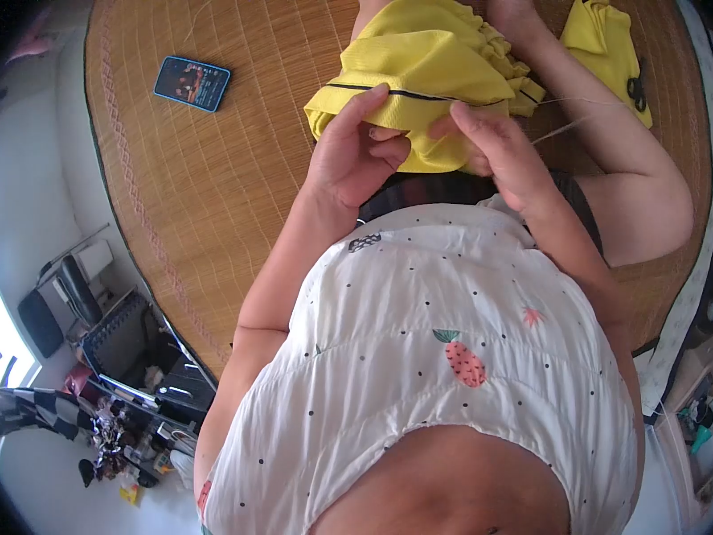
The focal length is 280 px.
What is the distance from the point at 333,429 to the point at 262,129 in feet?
1.449

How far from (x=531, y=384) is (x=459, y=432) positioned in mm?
56

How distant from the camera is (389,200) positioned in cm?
30.5

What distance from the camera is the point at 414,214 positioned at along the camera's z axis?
0.892ft

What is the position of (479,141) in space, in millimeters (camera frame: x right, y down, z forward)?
(94, -99, 184)

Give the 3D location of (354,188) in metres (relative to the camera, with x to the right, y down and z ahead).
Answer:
(-0.003, -0.069, 0.234)

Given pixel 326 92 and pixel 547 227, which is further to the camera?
pixel 326 92

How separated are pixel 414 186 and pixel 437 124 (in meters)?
0.095

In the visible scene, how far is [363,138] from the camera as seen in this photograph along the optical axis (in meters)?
0.215

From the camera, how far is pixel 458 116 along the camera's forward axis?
18.0 centimetres

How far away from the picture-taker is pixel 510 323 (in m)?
0.157

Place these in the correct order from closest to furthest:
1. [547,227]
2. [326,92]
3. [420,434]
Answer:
[420,434], [547,227], [326,92]

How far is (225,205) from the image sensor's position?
1.534 ft

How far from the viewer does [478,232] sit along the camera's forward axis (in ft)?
0.753

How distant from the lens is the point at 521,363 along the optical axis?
142 mm

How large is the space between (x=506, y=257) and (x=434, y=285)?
0.311ft

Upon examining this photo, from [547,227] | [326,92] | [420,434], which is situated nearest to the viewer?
[420,434]

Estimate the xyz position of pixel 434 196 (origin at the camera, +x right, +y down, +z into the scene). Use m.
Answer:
(0.085, -0.079, 0.289)

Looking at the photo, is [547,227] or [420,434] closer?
[420,434]

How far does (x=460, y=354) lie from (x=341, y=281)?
92 mm

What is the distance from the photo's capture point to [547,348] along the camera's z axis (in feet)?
0.460

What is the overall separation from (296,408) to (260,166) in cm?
41.8
